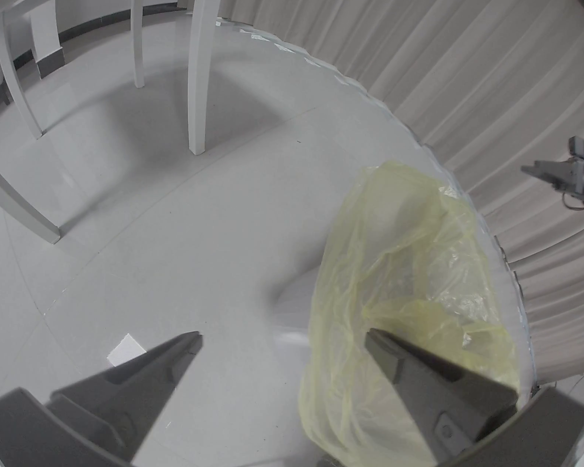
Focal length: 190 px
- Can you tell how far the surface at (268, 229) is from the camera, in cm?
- 36.4 cm from the camera.
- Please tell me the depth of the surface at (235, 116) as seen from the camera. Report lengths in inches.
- About 18.2 in from the camera.
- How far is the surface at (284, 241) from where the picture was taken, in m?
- Estimated at 0.367 m.
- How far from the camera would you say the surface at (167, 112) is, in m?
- About 0.387 m.
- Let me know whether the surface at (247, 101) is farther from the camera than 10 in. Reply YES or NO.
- YES.
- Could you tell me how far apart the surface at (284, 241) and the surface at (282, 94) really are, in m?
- Roughly 0.572 m.
